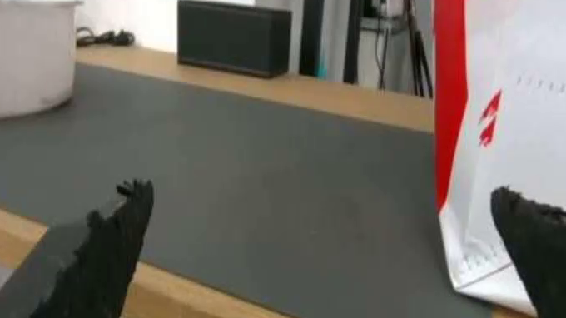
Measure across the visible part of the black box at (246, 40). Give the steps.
True size ≈ 22.6 cm
Edges: (177, 32), (289, 45)
Apparent size = √((289 - 177)² + (45 - 32)²) = 113 px
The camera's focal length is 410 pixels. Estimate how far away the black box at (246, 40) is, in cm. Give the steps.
Depth = focal length · true size / apparent size = 410 · 22.6 / 113 = 82.0 cm
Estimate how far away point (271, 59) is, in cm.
78.1
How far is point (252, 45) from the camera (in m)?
0.771
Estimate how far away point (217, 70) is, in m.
0.805
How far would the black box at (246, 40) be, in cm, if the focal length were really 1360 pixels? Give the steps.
Depth = focal length · true size / apparent size = 1360 · 22.6 / 113 = 272.0 cm
